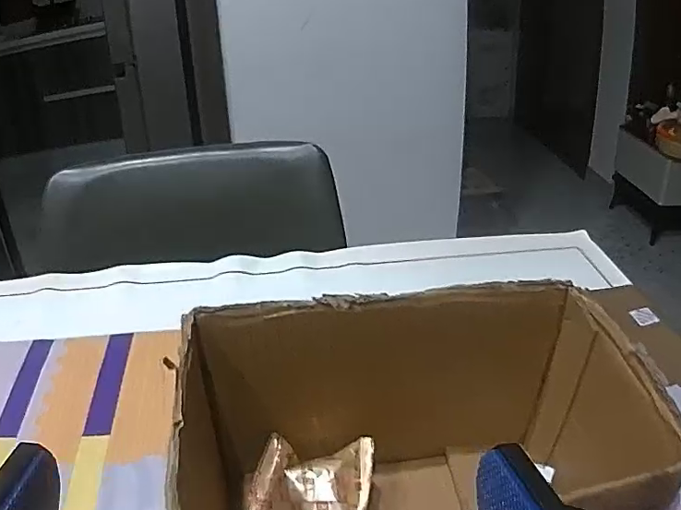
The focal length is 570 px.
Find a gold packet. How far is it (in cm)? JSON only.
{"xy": [322, 493], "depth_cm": 31.7}
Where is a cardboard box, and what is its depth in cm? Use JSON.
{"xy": [456, 373], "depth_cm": 33.4}
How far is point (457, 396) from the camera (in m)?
0.346
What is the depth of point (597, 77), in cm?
221.0
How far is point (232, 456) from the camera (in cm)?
37.0
